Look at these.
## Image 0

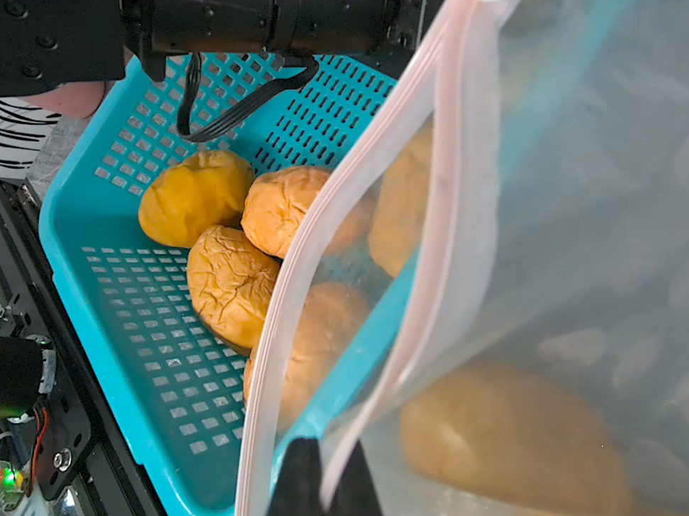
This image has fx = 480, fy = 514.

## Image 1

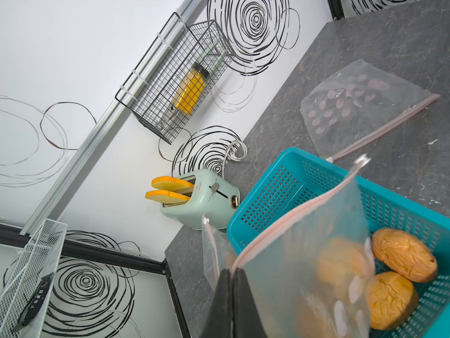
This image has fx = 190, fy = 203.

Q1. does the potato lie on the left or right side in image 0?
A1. Left

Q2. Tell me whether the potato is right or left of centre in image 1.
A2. Right

